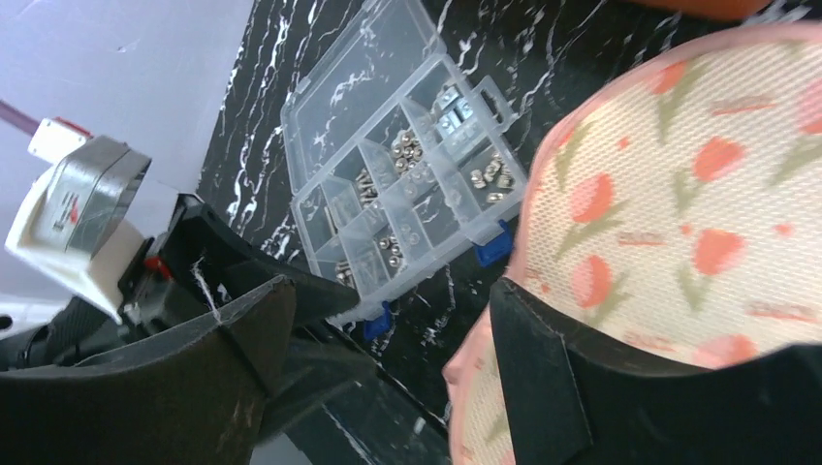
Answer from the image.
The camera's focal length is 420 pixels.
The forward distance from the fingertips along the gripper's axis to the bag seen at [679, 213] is 2.3 inches.
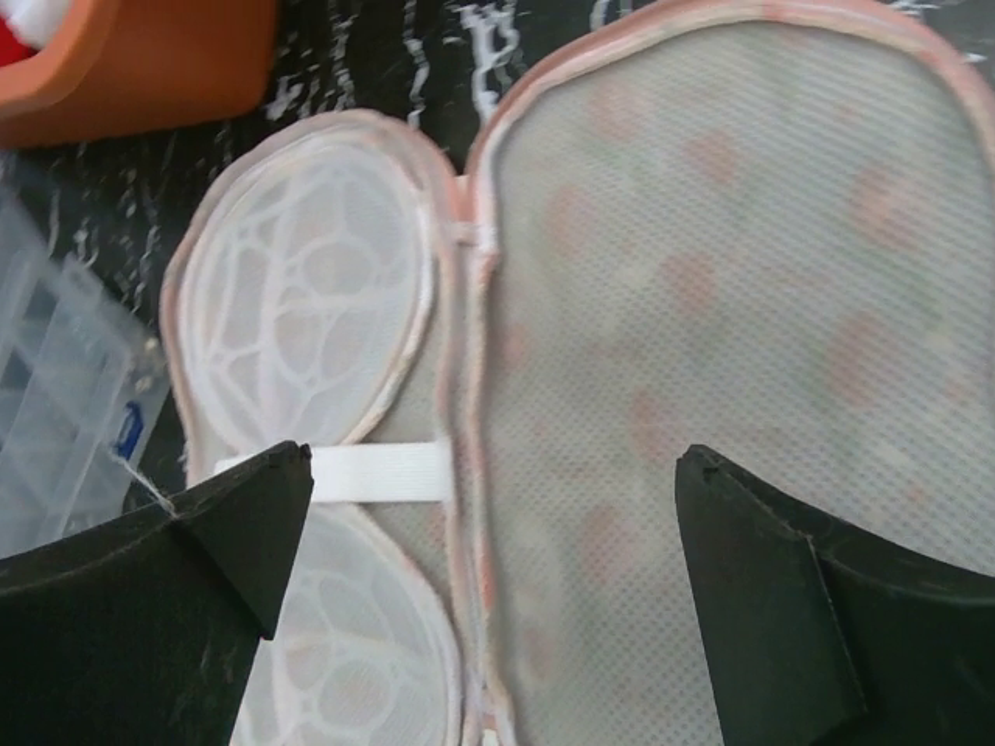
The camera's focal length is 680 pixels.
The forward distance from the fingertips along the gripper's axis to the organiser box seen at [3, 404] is 6.6 inches.
